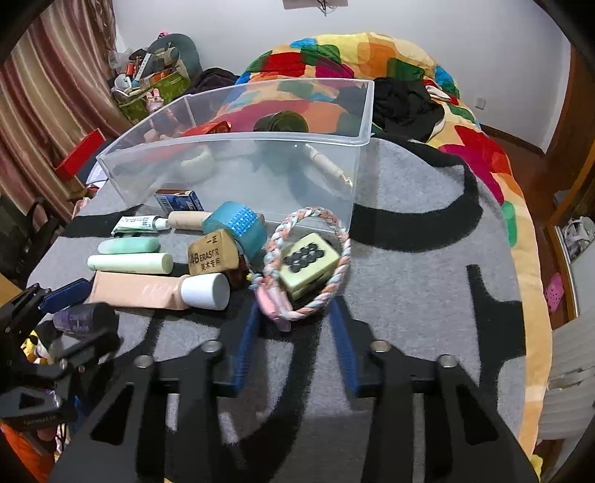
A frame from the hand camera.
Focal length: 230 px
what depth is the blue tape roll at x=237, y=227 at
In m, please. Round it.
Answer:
0.12 metres
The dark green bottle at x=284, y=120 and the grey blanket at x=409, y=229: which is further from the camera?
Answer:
the dark green bottle
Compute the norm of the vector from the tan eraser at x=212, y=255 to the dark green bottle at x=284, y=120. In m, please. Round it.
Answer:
0.13 metres
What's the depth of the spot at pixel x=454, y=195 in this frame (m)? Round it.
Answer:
0.16 metres
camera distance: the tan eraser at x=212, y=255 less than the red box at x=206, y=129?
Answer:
yes
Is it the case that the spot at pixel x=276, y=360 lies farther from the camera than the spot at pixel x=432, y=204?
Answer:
no
